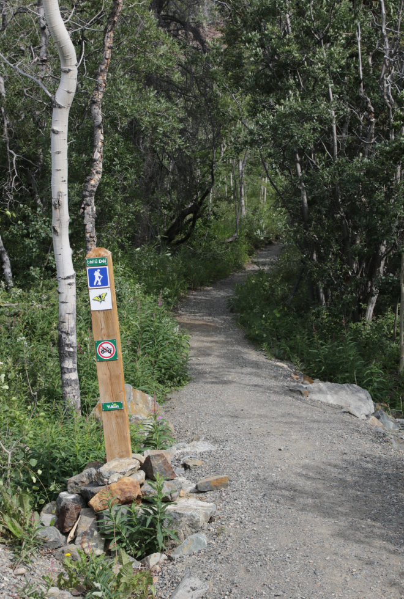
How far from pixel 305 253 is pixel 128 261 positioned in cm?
385

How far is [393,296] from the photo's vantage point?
1061cm

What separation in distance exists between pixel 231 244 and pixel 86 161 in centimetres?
992

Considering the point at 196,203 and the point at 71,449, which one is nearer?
the point at 71,449

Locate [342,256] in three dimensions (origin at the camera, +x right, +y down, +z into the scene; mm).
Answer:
(2899, -890, 10227)

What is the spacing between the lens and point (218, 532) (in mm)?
3951

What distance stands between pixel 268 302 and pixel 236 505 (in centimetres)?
783

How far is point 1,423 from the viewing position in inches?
201

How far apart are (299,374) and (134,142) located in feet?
20.8

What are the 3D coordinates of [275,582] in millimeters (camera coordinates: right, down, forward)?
(491, 1901, 3328)

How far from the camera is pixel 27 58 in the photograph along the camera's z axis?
8.69m

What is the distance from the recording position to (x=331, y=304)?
404 inches

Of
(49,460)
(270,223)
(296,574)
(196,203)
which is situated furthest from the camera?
(270,223)

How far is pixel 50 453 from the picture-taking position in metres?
4.73

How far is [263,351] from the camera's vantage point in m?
9.12

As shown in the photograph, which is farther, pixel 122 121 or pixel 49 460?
pixel 122 121

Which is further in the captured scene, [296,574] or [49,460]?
[49,460]

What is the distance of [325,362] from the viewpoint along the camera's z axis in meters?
8.46

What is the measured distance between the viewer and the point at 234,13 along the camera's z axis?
10.8 meters

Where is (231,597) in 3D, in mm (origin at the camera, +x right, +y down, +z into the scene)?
(195, 1962, 3258)

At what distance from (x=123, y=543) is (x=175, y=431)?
2135 mm

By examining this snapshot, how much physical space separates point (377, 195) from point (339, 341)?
2683 mm

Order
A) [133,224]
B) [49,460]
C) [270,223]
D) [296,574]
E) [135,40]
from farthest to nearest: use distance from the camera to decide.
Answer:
[270,223], [133,224], [135,40], [49,460], [296,574]
